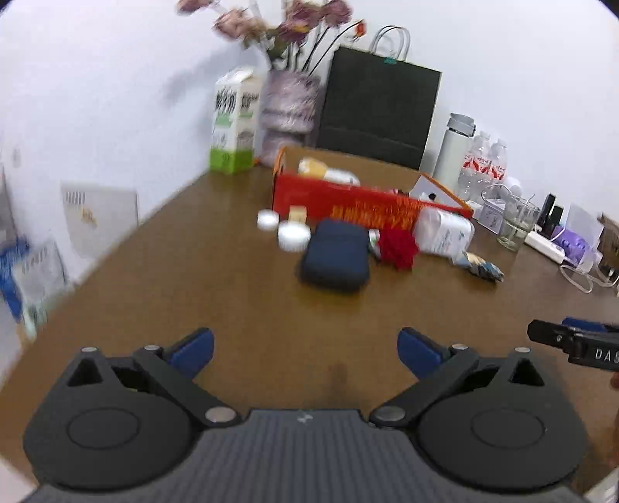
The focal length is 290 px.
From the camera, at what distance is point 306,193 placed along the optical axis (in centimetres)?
39.5

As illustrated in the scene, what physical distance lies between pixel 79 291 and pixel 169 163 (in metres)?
0.679

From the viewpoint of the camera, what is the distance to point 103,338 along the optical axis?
0.186 m

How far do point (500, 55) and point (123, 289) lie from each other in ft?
3.253

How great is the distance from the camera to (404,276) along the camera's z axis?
13.45 inches

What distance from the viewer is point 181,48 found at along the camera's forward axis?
59.7 cm

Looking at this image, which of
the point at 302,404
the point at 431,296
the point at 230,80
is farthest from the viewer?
the point at 230,80

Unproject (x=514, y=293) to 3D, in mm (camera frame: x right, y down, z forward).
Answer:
(317, 53, 354)

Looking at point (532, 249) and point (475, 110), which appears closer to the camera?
point (532, 249)

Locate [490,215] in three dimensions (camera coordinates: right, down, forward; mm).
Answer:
(435, -103, 576)

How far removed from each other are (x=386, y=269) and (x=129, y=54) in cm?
93.7

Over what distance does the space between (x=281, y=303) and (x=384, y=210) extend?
23.0 cm

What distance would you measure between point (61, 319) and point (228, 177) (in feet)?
1.411

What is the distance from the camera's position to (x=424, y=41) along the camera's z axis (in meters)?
0.548

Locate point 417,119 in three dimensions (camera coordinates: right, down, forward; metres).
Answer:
(0.256, -0.321, 0.572)

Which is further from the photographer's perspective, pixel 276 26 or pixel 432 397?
pixel 276 26

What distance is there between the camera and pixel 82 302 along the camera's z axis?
0.211 m

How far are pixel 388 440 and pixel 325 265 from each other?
23.8cm

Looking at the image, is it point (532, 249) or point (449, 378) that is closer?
point (449, 378)

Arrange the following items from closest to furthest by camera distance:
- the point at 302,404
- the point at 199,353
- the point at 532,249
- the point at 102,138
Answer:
the point at 199,353, the point at 302,404, the point at 532,249, the point at 102,138

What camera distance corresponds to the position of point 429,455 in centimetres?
4.3

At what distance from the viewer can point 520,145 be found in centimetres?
65.2

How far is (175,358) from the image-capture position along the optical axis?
100mm
